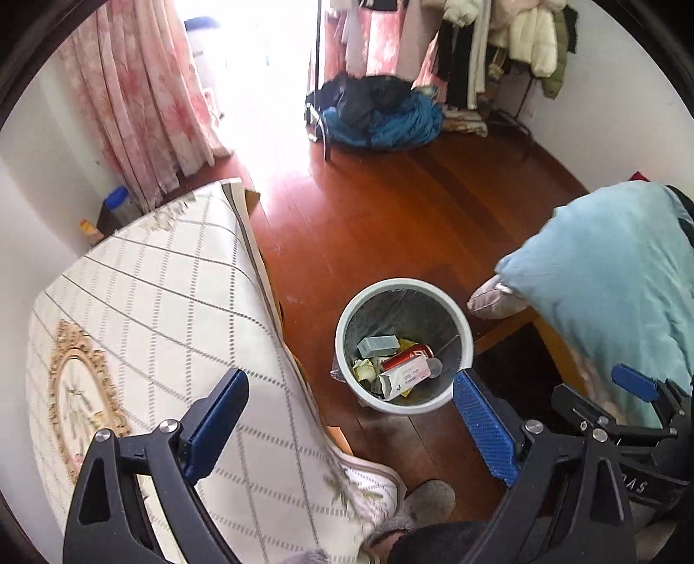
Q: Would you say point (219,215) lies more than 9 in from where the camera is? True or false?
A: True.
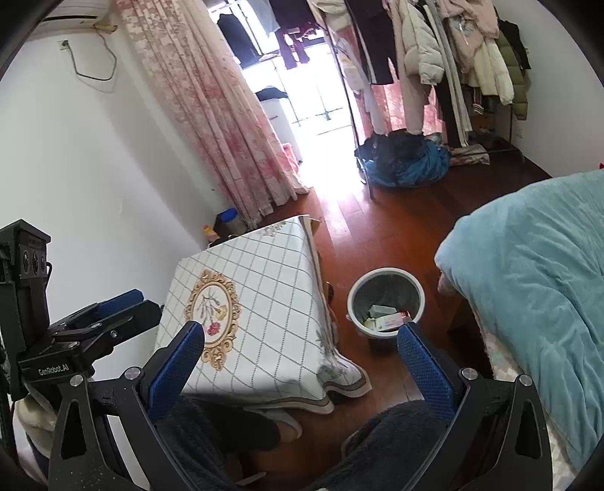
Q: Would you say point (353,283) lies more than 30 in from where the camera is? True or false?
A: True.
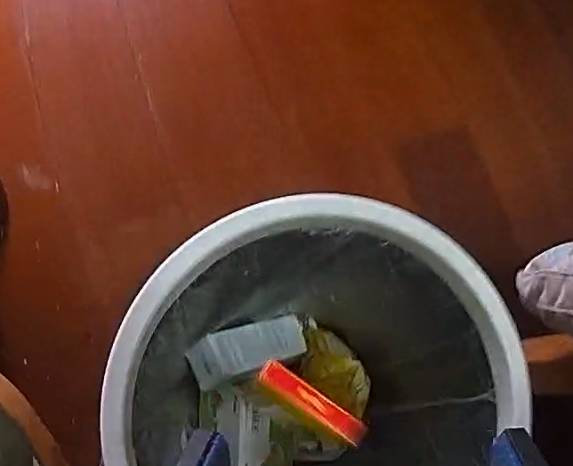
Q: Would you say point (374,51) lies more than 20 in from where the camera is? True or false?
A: True.
